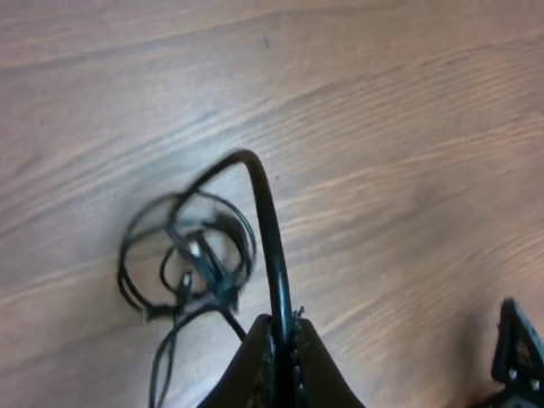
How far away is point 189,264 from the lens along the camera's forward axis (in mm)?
419

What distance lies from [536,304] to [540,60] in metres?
0.385

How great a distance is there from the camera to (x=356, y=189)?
0.473m

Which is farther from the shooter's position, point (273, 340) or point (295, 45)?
point (295, 45)

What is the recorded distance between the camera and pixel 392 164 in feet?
1.600

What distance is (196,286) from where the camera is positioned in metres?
0.420

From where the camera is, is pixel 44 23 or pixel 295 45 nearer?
pixel 44 23

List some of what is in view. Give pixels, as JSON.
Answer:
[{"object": "cable", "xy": [268, 243]}]

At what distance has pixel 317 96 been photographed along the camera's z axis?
18.27 inches

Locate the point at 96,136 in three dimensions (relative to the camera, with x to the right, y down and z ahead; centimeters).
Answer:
(-18.6, -7.2, 39.9)

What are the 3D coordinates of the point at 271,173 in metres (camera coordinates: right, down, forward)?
(0.000, -0.036, 0.445)

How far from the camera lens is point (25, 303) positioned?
1.239 ft

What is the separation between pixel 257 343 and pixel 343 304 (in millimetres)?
412

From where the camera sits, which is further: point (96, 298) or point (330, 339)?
point (330, 339)

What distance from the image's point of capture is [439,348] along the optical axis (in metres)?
0.497

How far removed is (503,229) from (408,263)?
173 millimetres

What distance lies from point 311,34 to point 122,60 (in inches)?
8.96

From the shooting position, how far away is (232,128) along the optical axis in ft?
1.430
